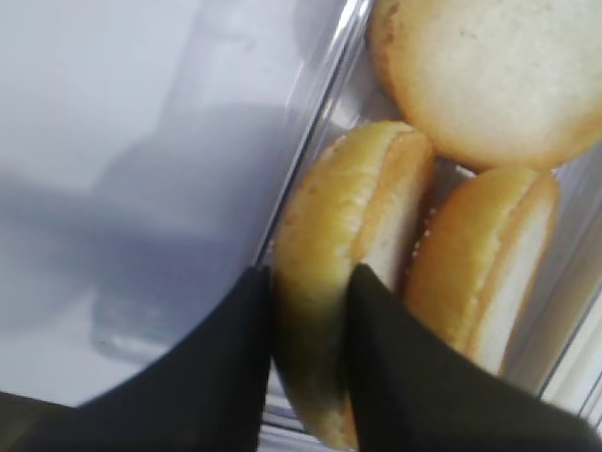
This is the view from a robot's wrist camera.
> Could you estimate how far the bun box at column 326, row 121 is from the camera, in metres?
Close to 0.175 m.
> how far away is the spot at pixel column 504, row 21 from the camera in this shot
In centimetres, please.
I'd estimate 14.7 cm.
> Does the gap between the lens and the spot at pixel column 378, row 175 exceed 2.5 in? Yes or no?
Yes.
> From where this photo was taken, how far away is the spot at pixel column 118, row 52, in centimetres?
I'd estimate 15.8 cm.
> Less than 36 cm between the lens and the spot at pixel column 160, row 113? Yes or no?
Yes.
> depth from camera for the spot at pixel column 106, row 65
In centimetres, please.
Maybe 15.8 cm.
